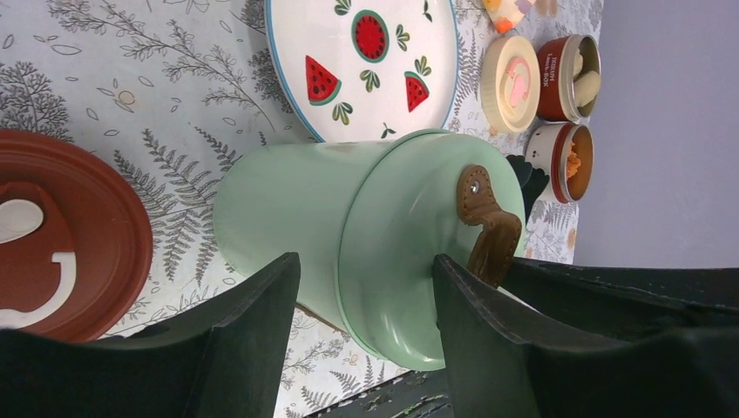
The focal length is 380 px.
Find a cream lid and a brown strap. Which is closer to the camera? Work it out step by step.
Cream lid: pixel (511, 77), depth ≈ 44.8 cm
Brown strap: pixel (481, 211), depth ≈ 15.2 cm
Compare the depths: 15.2 < 44.8
Closer to the camera: brown strap
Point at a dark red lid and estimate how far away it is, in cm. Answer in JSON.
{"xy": [55, 176], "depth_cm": 17.7}
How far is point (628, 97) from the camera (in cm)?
69.5
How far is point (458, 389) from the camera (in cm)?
10.6
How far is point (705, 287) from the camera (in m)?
0.12
